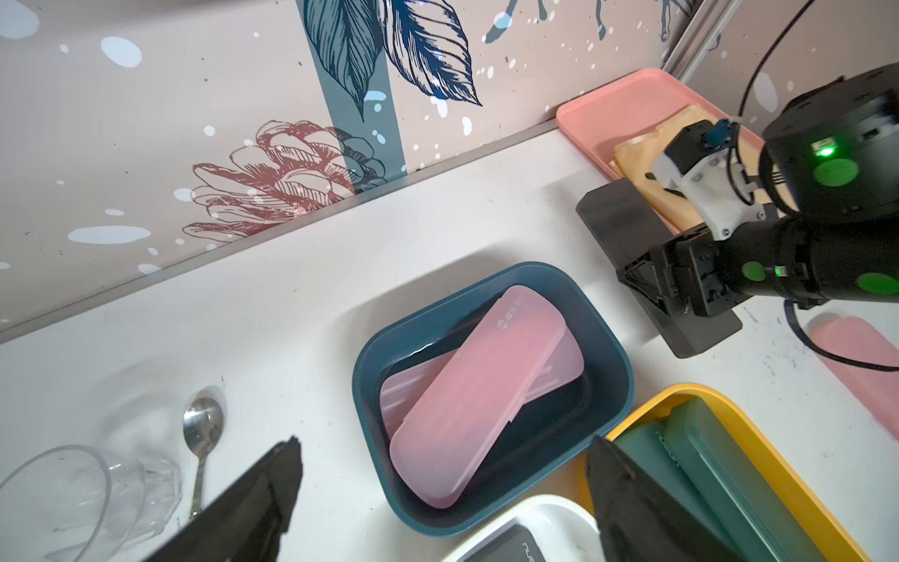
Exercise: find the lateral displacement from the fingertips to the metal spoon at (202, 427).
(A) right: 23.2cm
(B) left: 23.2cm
(B) left: 23.2cm
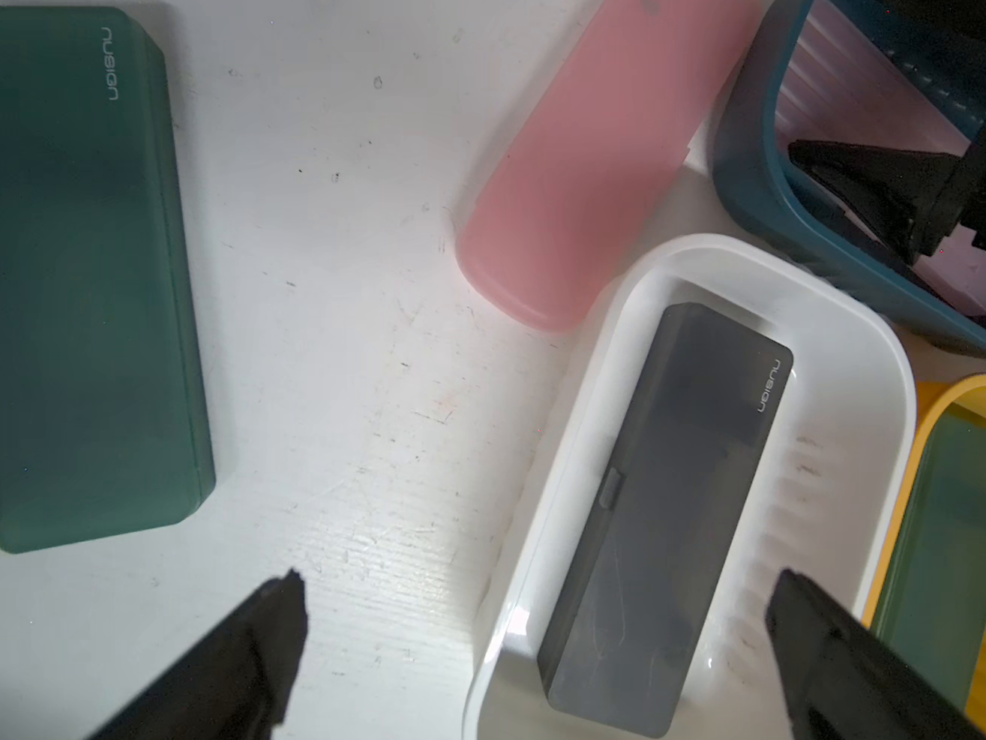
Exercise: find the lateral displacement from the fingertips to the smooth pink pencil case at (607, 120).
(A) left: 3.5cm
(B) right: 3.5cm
(B) right: 3.5cm
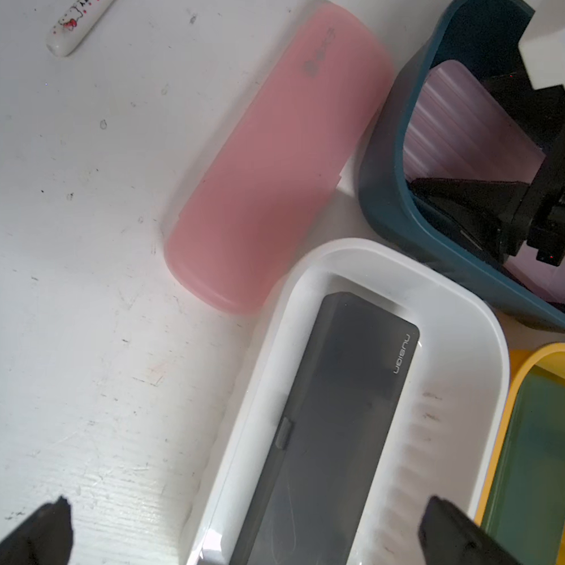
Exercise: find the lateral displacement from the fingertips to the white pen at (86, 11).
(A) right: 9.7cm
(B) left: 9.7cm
(B) left: 9.7cm
